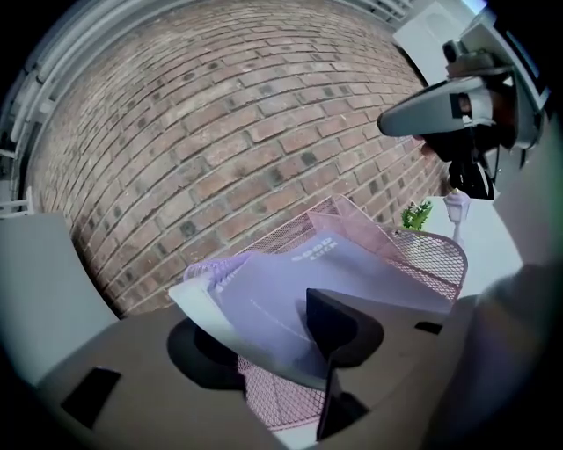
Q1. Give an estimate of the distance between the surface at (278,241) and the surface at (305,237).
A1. 8 cm

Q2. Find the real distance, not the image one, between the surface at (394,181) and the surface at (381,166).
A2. 10 cm

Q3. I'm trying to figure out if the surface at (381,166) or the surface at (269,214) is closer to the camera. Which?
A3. the surface at (269,214)

